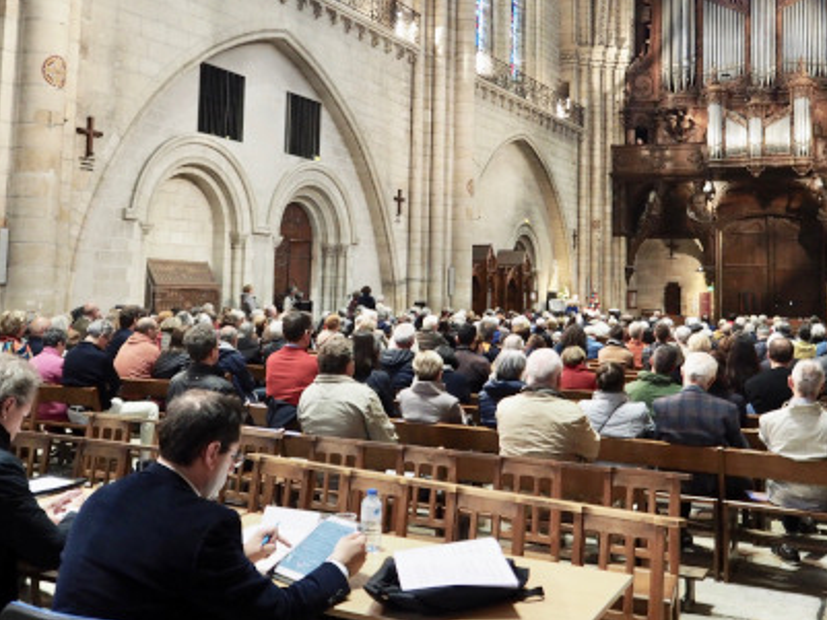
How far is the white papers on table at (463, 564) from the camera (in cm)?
261.3
